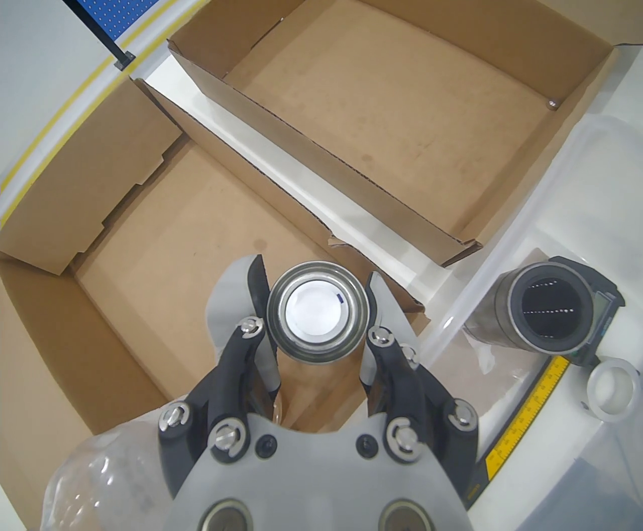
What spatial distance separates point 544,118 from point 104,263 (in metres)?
0.47

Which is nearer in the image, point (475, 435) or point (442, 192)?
point (475, 435)

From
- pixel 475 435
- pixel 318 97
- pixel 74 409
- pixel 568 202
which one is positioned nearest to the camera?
pixel 475 435

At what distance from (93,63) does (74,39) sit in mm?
164

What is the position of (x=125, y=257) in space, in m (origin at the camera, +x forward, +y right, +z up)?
(0.247, -0.203, 0.020)

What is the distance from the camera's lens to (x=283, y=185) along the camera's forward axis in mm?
238

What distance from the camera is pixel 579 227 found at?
19.1 centimetres

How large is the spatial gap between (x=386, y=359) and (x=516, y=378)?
173 millimetres

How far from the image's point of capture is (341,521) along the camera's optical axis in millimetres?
46

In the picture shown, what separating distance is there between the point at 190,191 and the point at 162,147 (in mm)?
54

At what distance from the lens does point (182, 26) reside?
202 millimetres

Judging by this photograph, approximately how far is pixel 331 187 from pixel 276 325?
16.4 cm

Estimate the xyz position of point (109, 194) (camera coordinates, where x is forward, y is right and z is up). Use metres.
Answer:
(0.234, -0.212, 0.084)

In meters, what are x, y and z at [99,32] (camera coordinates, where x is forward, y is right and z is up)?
(1.273, -1.326, 1.486)

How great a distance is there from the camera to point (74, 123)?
142.0 cm

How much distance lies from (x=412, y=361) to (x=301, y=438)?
47mm

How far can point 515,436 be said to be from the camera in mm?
169

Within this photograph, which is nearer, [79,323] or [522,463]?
[522,463]

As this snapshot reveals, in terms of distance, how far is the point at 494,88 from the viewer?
0.22 metres

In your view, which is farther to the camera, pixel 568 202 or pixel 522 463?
pixel 568 202

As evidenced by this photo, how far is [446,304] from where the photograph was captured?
0.649 feet

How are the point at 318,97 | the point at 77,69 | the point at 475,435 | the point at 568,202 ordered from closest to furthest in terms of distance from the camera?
the point at 475,435 < the point at 568,202 < the point at 318,97 < the point at 77,69

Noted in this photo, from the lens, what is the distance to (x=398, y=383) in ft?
0.25
